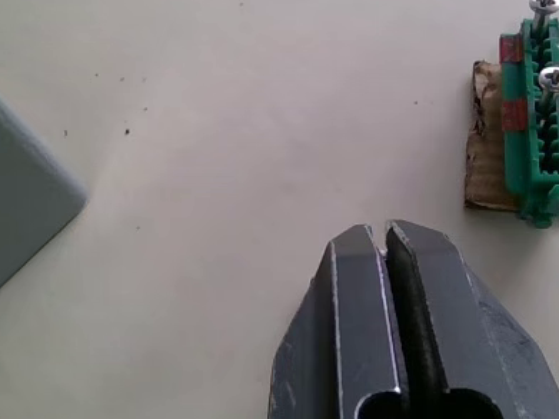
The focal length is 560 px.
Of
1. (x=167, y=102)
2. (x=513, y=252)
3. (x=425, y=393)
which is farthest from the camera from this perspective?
(x=167, y=102)

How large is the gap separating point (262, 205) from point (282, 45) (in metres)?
0.05

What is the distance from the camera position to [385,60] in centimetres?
14.1

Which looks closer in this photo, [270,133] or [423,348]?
[423,348]

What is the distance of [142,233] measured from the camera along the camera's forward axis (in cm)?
12.9

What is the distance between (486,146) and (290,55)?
0.182ft

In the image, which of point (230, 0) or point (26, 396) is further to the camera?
point (230, 0)

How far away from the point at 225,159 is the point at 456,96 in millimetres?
58

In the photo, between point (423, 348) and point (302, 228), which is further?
point (302, 228)

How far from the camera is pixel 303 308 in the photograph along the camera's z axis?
7.6 centimetres

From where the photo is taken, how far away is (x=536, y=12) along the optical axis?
0.12 meters

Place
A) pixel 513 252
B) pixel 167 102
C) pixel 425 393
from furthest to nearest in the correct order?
pixel 167 102 > pixel 513 252 > pixel 425 393

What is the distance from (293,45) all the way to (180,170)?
4.5 centimetres

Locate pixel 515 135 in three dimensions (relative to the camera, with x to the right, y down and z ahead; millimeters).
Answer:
(50, -16, 116)

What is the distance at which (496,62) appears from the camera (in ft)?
0.44

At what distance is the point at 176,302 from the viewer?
0.12m

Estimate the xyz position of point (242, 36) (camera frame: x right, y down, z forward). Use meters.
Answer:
(-0.010, -0.046, 0.151)

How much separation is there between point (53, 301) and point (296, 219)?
0.06 m

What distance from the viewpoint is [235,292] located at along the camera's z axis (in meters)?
0.12

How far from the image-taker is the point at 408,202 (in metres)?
0.12

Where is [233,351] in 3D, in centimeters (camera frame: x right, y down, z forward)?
(-0.9, 2.9, 11.3)

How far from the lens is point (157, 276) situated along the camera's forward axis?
0.12 meters
